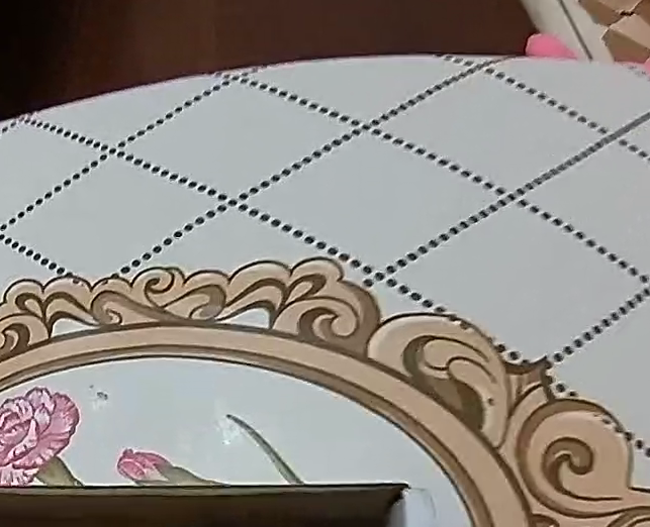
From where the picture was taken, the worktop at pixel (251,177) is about 24.7 cm away.
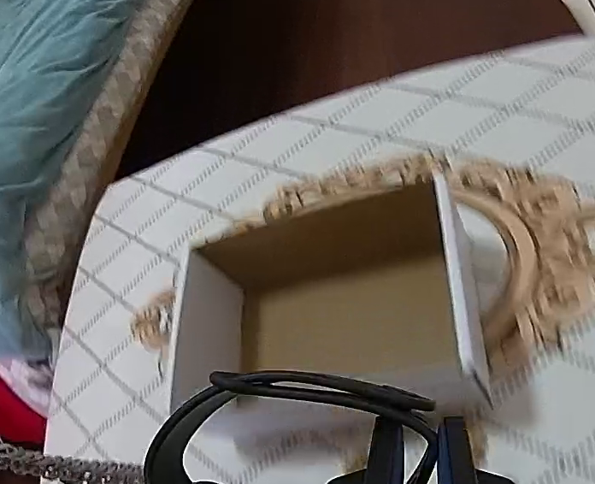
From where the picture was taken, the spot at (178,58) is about 178.1 cm away.
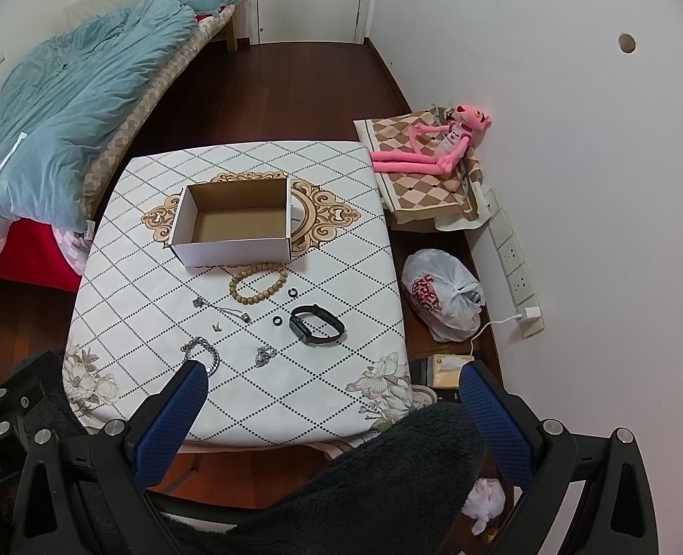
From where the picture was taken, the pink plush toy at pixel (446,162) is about 79.2 cm away.
